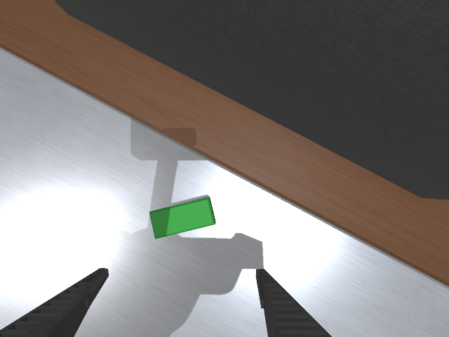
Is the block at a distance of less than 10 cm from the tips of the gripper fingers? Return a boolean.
True
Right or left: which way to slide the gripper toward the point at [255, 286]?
Right
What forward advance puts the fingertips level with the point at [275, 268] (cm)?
6.0 cm
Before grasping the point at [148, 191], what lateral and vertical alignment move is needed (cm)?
Left by 4.1 cm; up by 1.7 cm
